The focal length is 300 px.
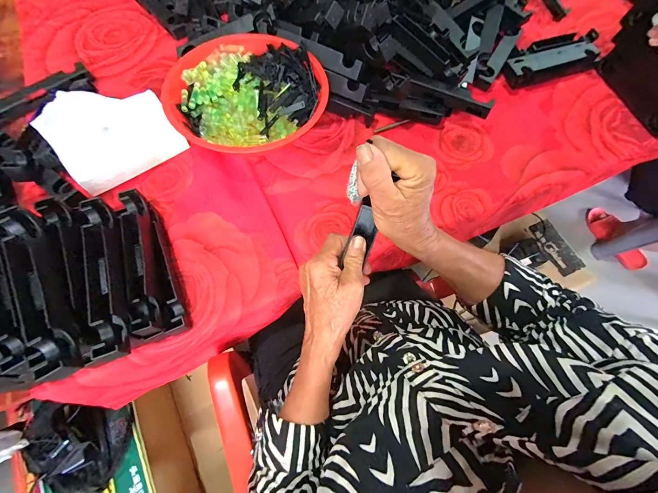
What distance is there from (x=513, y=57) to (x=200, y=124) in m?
0.628

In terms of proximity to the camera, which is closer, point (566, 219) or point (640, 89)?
point (640, 89)

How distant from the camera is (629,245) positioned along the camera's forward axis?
3.077 ft

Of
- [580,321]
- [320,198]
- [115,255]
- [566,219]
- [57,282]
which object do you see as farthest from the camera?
[566,219]

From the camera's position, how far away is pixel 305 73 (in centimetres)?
49.7

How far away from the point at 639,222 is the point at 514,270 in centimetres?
105.2

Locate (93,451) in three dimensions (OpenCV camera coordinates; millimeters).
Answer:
(-544, 473, 700)

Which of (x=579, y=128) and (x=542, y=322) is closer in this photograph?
(x=542, y=322)

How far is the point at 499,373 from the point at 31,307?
428 millimetres

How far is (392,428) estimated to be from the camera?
0.230m

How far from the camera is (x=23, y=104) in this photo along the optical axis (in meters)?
0.539

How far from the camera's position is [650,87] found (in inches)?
23.06

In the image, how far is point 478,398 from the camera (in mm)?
229

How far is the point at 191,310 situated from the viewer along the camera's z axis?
16.05 inches

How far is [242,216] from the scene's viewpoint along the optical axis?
465 mm

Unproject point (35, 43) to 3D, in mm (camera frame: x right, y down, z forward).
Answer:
(-597, -413, 618)

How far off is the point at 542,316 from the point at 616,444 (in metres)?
0.161

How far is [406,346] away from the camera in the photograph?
32.2cm

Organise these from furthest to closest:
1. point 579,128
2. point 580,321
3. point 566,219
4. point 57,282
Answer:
1. point 566,219
2. point 579,128
3. point 57,282
4. point 580,321

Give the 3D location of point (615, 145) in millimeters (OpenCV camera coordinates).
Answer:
(545, -191, 576)

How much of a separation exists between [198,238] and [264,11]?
0.411 m

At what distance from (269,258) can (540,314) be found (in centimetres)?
33.5

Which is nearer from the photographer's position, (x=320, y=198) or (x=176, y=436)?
(x=320, y=198)
